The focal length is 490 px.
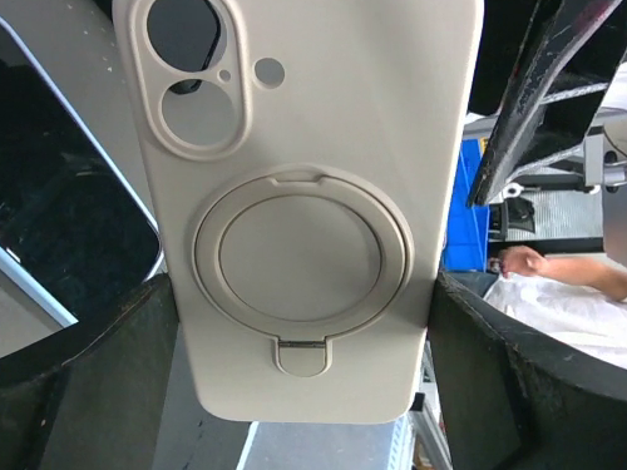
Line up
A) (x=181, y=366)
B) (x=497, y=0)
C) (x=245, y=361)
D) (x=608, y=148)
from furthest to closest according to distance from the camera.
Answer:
(x=608, y=148)
(x=181, y=366)
(x=497, y=0)
(x=245, y=361)

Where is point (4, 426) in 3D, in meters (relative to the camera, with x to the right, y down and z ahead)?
(-0.039, 0.024, 0.061)

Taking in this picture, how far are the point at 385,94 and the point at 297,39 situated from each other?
22 mm

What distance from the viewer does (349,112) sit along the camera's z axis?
0.10m

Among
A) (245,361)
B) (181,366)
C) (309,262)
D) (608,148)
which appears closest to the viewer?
(309,262)

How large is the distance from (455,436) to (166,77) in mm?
105

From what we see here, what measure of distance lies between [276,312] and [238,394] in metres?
0.04

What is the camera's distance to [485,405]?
0.10 m

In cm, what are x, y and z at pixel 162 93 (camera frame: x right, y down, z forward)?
(-3.2, -3.0, 10.3)

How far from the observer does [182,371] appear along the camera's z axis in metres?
0.31

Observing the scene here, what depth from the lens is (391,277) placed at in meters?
0.13

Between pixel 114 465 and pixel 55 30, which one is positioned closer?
pixel 114 465

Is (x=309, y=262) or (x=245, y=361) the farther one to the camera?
(x=245, y=361)

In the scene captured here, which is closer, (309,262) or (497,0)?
(309,262)

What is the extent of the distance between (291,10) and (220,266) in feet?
0.21

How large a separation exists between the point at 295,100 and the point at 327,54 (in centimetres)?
1.2

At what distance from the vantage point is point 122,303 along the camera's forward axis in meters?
0.11

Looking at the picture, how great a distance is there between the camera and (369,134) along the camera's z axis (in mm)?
108

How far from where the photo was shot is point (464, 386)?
0.11 metres

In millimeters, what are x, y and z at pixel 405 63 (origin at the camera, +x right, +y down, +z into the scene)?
(19, -35, 99)

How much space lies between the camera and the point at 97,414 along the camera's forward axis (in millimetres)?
88

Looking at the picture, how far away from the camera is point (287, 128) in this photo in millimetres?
108

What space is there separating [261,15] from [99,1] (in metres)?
0.21
